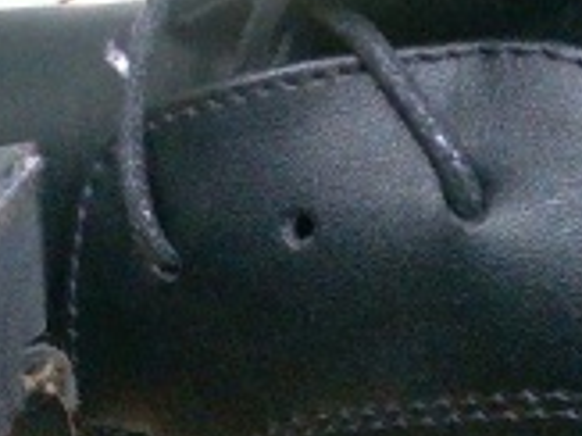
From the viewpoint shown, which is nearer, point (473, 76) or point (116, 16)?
point (473, 76)

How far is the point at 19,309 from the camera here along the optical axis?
3.29 inches

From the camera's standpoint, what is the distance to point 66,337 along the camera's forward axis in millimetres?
90

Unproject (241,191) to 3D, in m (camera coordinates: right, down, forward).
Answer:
(-0.005, -0.003, 0.082)

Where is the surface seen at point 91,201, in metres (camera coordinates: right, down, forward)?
(-0.023, -0.002, 0.087)

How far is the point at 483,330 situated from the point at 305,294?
0.018m

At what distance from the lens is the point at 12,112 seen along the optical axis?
0.097 m

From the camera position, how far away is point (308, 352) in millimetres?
81

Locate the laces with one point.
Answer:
(405, 98)

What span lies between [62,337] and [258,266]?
26mm

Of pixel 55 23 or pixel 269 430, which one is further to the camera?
pixel 55 23

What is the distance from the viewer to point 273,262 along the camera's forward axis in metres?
0.081

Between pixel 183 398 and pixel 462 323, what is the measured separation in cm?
3.2

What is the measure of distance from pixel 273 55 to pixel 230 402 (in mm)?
38

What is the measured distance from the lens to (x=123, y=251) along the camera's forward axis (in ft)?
0.282

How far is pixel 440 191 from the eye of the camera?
0.248 ft

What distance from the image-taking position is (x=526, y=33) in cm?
7.9

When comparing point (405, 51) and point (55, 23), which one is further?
point (55, 23)
